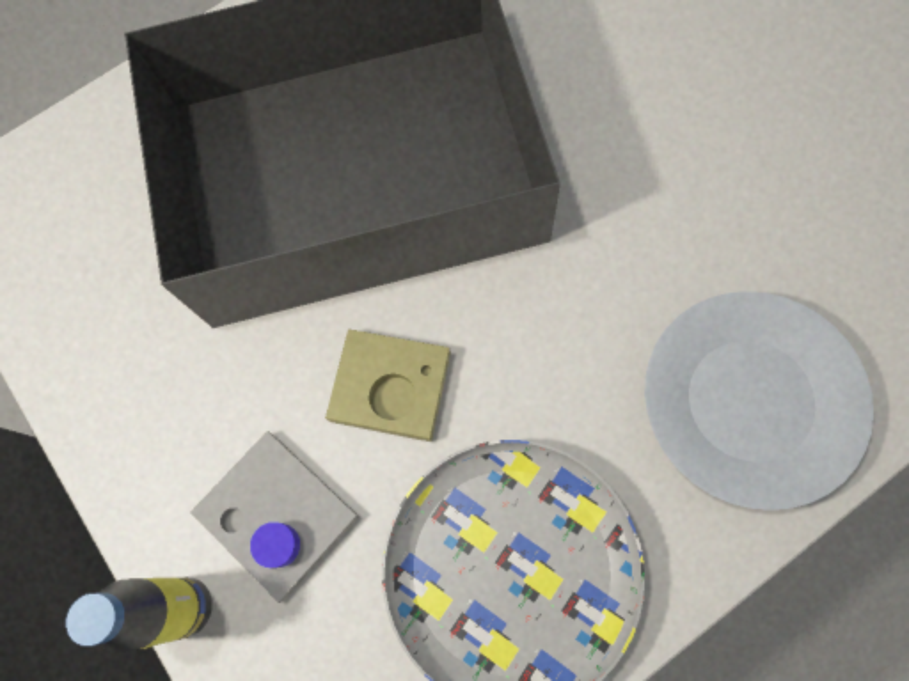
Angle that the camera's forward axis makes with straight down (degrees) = 17
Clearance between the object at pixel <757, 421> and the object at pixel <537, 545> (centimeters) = 5
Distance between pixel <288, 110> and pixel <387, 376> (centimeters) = 29
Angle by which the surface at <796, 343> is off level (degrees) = 23
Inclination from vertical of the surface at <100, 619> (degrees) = 90
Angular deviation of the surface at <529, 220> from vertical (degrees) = 0
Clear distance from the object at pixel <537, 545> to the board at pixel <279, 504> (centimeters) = 3
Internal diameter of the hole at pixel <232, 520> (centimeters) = 2
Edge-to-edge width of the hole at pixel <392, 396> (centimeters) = 4
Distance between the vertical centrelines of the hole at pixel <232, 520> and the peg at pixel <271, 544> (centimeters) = 4
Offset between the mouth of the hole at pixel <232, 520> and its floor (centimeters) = 1
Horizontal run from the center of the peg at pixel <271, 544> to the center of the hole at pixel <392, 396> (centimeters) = 15
